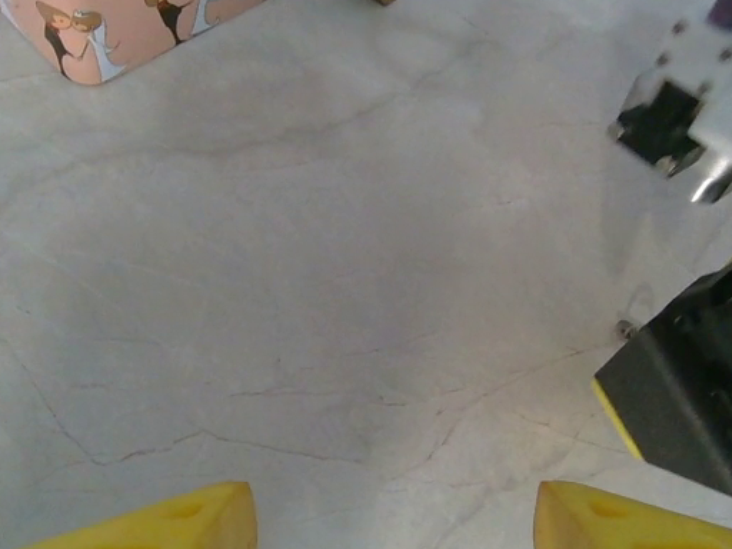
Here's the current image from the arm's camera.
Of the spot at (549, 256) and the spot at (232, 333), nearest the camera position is the spot at (232, 333).
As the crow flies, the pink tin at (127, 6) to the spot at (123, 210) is 3.0 inches.
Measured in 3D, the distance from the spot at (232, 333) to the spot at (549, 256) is 6.0 inches.
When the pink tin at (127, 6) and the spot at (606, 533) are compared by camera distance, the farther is the pink tin at (127, 6).
